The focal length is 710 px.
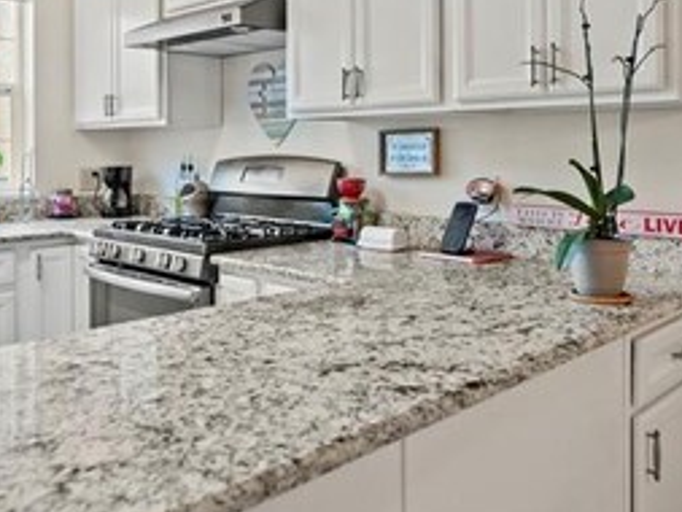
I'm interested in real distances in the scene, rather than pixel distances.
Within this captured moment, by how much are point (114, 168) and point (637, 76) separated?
2.88m

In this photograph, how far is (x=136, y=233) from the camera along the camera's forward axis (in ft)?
9.08

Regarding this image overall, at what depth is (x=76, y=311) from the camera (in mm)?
3292

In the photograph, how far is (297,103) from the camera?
99.0 inches

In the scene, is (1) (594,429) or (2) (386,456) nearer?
(2) (386,456)

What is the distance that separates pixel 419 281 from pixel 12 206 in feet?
8.71

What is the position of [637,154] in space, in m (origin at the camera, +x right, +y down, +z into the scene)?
(0.86, -0.31, 2.08)

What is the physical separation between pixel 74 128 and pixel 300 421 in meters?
3.45

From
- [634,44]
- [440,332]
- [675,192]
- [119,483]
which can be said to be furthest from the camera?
[675,192]

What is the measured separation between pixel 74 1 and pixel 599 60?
306 centimetres

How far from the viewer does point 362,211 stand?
2700 mm

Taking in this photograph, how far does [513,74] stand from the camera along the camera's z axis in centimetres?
195

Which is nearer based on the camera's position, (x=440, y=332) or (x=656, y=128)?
(x=440, y=332)

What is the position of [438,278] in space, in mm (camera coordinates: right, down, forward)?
(251, 46, 1915)

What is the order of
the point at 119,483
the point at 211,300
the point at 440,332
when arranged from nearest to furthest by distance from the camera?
the point at 119,483
the point at 440,332
the point at 211,300

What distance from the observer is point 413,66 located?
2.17m

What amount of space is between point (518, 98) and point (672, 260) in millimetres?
620

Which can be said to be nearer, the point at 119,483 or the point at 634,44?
the point at 119,483

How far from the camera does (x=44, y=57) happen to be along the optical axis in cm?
374

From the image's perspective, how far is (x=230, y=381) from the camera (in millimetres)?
1049

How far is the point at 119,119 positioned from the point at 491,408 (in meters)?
2.84

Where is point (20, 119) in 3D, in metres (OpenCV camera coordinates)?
(-1.77, -0.76, 3.77)

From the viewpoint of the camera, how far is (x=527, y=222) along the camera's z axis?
7.59ft
